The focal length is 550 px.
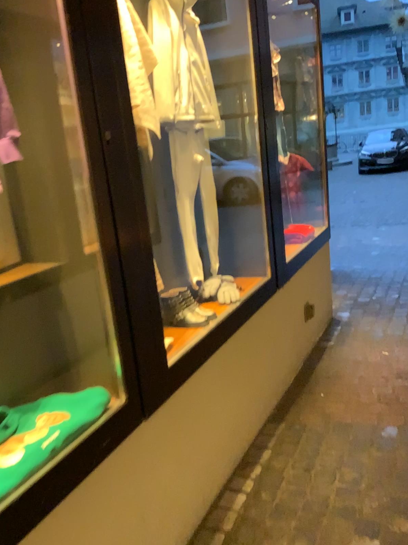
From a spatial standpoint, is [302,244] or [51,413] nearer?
[51,413]

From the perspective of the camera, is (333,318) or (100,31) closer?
(100,31)

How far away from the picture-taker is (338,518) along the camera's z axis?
1893 millimetres

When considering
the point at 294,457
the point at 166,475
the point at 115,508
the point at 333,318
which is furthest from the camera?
the point at 333,318

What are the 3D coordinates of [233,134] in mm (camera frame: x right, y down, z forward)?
(140, -657, 2616)

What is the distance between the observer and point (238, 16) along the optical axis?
2479 millimetres

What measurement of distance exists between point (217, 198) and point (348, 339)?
1.55 meters

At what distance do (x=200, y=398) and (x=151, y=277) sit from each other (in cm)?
59

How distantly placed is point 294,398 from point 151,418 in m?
1.38

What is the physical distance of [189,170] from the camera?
2.39m

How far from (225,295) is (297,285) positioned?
0.93m

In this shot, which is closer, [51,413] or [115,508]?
[51,413]

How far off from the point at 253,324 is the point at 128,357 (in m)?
1.01

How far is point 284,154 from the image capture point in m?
3.77

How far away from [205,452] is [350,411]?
93cm

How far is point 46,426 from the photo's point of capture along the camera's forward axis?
1.32m

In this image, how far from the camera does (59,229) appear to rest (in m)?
1.56

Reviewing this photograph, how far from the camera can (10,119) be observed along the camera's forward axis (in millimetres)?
1362

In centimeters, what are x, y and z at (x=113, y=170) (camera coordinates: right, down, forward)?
(-25, -28, 148)

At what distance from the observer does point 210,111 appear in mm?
2455

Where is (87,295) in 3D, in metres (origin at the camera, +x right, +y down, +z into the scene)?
(-0.33, 0.07, 1.54)

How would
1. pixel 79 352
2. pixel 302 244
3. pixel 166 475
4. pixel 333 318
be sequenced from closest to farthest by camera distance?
pixel 79 352 < pixel 166 475 < pixel 302 244 < pixel 333 318

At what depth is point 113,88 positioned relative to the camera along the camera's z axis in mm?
1437
